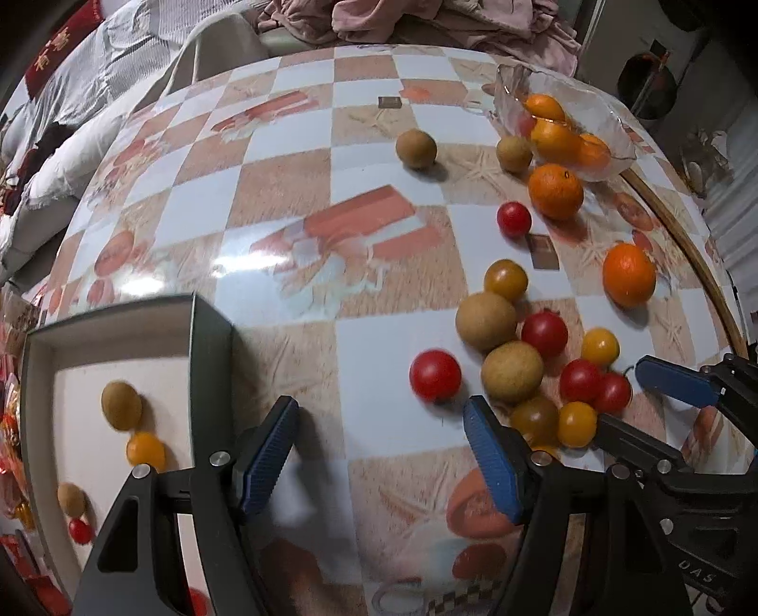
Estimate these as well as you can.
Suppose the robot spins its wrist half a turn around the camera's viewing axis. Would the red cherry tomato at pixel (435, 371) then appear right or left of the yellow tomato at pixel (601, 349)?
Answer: Right.
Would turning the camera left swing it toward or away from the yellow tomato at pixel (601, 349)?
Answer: Away from.
